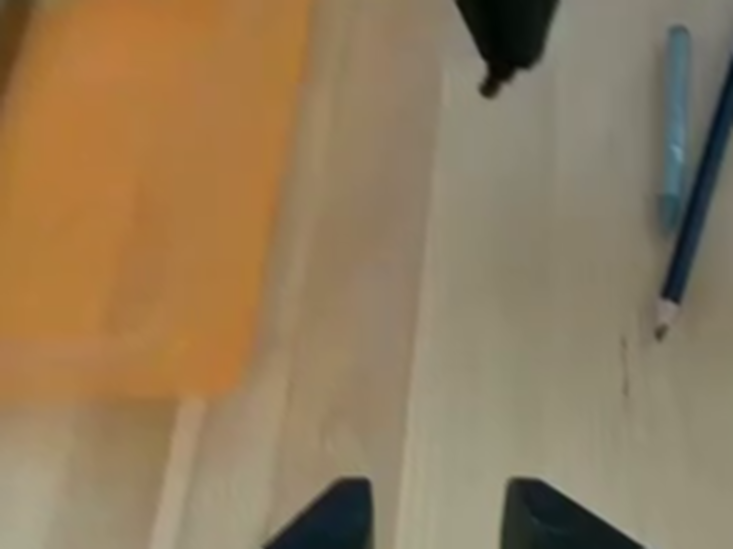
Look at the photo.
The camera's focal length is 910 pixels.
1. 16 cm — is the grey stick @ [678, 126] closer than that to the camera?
No
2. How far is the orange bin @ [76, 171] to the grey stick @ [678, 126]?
27.1 cm
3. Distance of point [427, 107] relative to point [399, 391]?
12.8 cm
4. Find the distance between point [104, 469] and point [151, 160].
14.9 cm
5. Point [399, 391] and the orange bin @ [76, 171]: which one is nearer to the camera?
Point [399, 391]
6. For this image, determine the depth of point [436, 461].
30.6 cm
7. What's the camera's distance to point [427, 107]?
38.5 cm
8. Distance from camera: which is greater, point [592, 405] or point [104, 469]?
Point [104, 469]
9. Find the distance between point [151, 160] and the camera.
42.4 cm
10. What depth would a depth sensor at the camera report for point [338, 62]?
41.6 cm
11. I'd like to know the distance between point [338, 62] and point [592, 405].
20.1 cm
